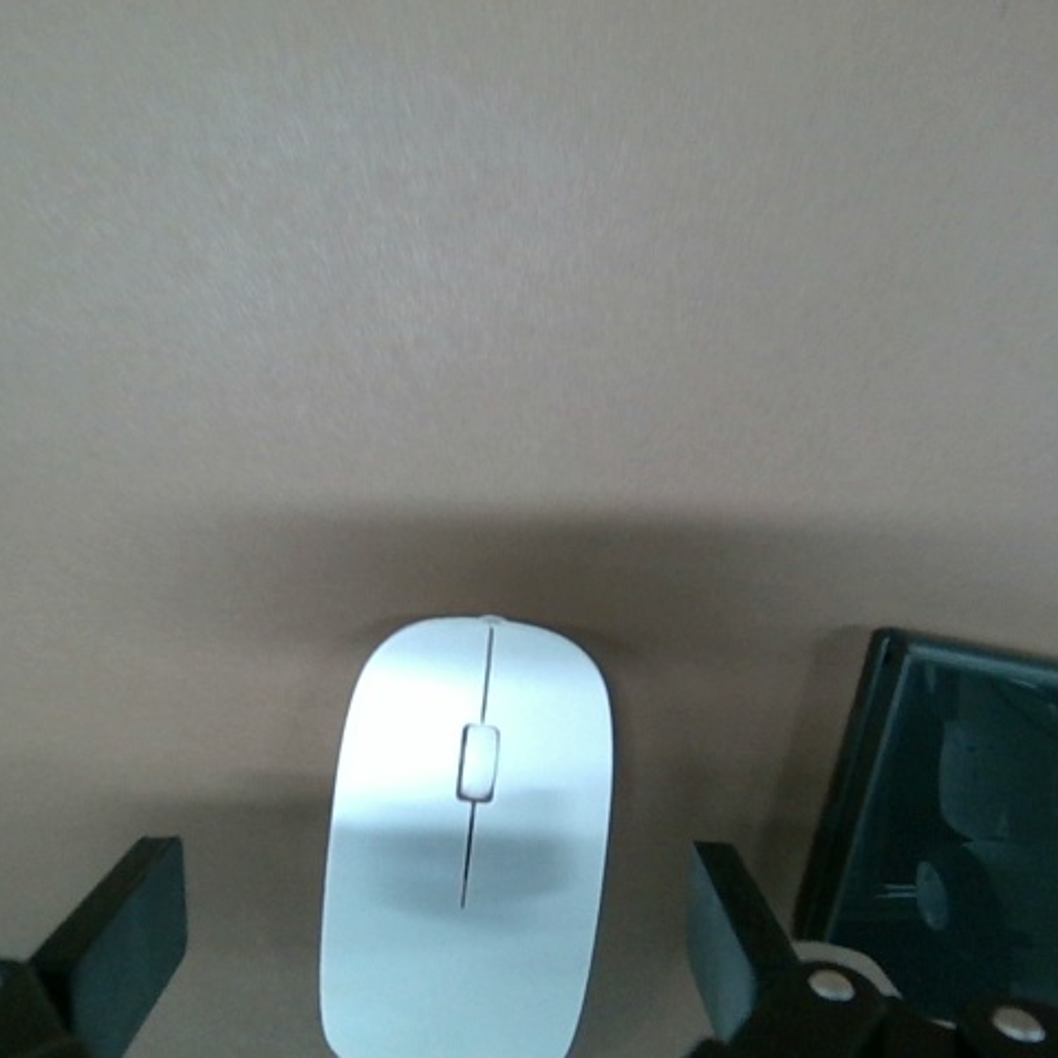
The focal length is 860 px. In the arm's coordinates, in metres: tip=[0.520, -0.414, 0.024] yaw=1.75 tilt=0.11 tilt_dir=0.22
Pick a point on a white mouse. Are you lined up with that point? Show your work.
White mouse: at (472, 871)
Where the gripper would land: (441, 828)
Gap right in the picture: about 0.006 m
Gap up in the picture: about -0.010 m
Picture right, in the arm's axes = (cos(yaw), sin(yaw)) = (cos(1.75), sin(1.75)) = (-0.178, 0.984)
Picture up, in the arm's axes = (-sin(yaw), cos(yaw)) = (-0.984, -0.178)
Move = gap right * picture right + gap up * picture up = 0.006 * (-0.178, 0.984) + (-0.010) * (-0.984, -0.178) = (0.009, 0.008) m
New position = tip + move = (0.520, -0.414) + (0.009, 0.008) = (0.529, -0.406) m
Distance to move = sqrt(0.009^2 + 0.008^2) = 0.012 m
Lined up (within 0.02 m)? 0.012 < 0.02, so yes
